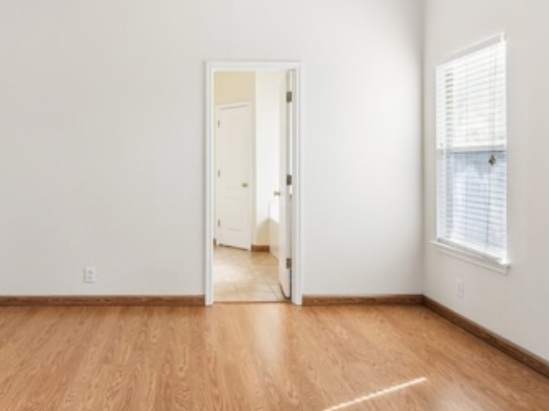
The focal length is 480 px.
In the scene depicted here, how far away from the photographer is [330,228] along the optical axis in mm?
4157

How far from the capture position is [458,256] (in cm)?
380

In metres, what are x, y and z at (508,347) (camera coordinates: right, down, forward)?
(1.39, 0.85, 3.30)

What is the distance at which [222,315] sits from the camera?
3803 mm

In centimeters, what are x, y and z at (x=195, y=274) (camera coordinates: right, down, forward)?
(-67, 56, 397)

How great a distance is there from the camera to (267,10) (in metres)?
3.88

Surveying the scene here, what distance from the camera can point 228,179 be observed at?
6833 millimetres

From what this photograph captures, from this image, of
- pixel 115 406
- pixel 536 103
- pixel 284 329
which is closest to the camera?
pixel 115 406

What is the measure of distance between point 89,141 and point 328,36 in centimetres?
217

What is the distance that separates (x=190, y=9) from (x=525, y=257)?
9.60 ft

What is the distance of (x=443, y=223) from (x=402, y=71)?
1.28 m

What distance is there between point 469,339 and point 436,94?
1821mm

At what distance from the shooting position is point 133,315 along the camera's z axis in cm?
368

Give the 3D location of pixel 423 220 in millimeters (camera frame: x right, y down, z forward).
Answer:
(1203, 103, 4278)

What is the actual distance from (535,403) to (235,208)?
15.1ft

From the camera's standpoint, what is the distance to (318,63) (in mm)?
4002

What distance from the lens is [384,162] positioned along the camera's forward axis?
418cm

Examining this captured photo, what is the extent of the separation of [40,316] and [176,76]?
7.15 ft

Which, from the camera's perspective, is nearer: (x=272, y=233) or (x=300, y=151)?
(x=300, y=151)

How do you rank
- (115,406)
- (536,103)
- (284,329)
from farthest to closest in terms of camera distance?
(284,329), (536,103), (115,406)

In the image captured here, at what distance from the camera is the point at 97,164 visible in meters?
3.74

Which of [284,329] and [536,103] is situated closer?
[536,103]

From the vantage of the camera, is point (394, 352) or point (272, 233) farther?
point (272, 233)
